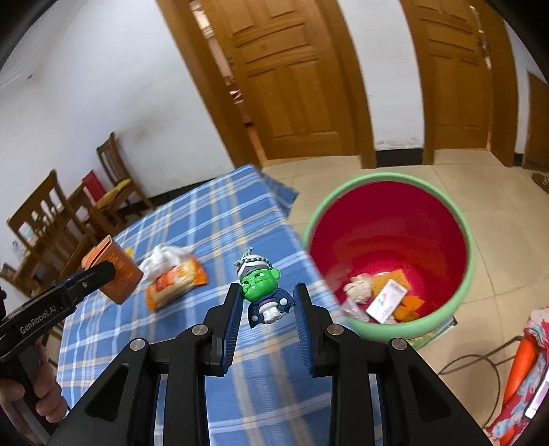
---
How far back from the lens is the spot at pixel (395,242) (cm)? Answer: 37.3 cm
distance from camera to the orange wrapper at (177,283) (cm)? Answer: 24.3 cm
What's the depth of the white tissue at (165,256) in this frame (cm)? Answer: 26.7 cm
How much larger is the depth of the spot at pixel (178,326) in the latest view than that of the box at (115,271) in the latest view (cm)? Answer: 6.6 cm
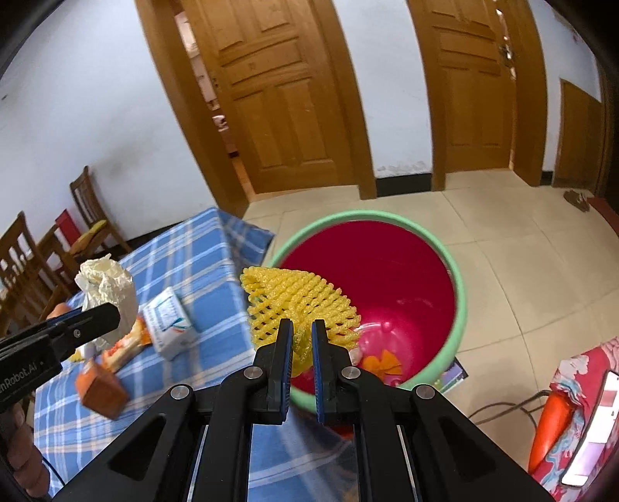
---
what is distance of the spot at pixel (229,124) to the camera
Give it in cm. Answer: 139.0 cm
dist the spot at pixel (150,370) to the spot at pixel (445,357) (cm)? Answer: 29.0 cm
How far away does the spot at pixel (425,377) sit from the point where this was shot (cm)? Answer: 15.5 cm
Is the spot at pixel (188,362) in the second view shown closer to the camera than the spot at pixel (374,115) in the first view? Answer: Yes
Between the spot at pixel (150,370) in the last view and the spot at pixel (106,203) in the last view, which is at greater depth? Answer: The spot at pixel (106,203) in the last view
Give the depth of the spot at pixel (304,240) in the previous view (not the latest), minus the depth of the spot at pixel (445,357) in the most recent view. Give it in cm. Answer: 13.6 cm
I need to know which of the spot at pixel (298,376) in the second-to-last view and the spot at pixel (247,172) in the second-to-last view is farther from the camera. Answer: The spot at pixel (247,172) in the second-to-last view
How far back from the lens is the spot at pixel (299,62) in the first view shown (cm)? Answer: 104.3 cm
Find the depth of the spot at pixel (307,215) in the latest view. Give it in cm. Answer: 138.1 cm
